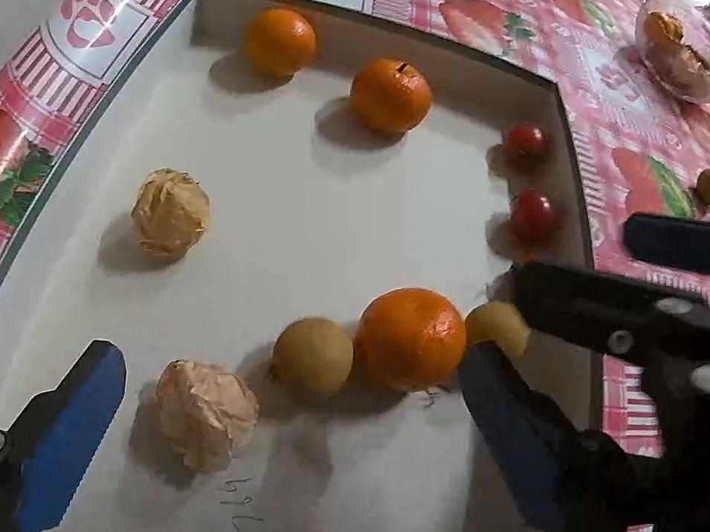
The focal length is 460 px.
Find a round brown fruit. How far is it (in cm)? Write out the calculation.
Pixel: (313, 351)
Endpoints: (285, 386), (342, 329)
Size in the image = √((342 - 285)² + (386 - 329)²) = 81 px
Actual size ≈ 2.5 cm
Depth = focal length × actual size / size in the image = 460 × 2.5 / 81 = 14.2 cm
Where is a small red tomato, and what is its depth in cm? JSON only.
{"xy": [532, 213], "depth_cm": 17.9}
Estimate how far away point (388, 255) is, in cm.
18.0
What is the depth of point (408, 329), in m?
0.131
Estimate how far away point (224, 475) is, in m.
0.129
